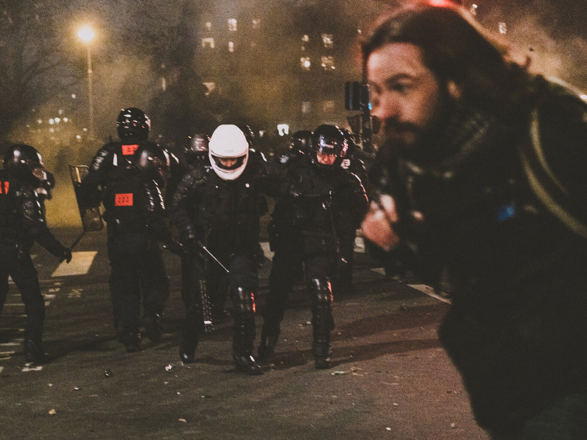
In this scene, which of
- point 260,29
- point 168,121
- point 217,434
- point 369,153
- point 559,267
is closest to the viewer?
point 559,267

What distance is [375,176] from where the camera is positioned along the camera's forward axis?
302 centimetres

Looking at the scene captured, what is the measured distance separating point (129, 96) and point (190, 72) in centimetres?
793

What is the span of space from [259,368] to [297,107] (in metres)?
39.3

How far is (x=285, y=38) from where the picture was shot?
1566 inches

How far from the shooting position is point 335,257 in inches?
343

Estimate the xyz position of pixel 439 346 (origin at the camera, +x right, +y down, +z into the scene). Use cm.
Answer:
(115, 100, 971)

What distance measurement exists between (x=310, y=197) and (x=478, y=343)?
241 inches

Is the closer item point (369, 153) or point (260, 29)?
point (369, 153)

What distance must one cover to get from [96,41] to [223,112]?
11.9 m

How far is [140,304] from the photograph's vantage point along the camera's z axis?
1031 centimetres

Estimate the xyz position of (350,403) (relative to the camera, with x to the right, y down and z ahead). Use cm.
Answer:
(35, 112, 742)

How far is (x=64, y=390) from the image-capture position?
818 cm

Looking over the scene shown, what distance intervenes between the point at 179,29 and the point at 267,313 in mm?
26375

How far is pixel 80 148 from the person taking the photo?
44759 millimetres

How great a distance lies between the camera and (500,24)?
32.8 m

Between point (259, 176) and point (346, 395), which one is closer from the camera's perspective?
point (346, 395)

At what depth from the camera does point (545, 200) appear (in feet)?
7.91

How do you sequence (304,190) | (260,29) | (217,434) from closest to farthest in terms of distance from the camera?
(217,434) → (304,190) → (260,29)

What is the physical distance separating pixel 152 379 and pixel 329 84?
35427mm

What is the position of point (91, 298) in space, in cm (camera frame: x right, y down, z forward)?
(-229, 89, 1377)

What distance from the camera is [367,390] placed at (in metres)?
7.85

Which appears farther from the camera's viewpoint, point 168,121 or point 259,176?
point 168,121
